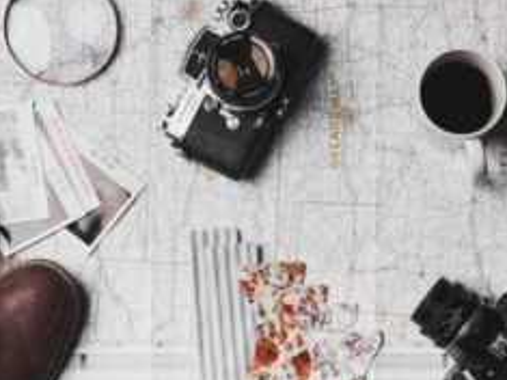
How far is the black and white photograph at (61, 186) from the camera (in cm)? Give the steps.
Edge pixels: (48, 100), (13, 255)
Real size: about 19.9 cm
Size in the image = sqrt((48 - 13)^2 + (255 - 100)^2) = 159 px
Focal length: about 1040 px
Depth = focal length * real size / size in the image = 1040 * 19.9 / 159 = 130.2 cm
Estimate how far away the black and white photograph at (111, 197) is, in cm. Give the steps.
Edge pixels: (69, 127), (143, 189)
Real size: about 12.1 cm
Size in the image = sqrt((143 - 69)^2 + (189 - 127)^2) = 97 px
Depth = focal length * real size / size in the image = 1040 * 12.1 / 97 = 129.7 cm
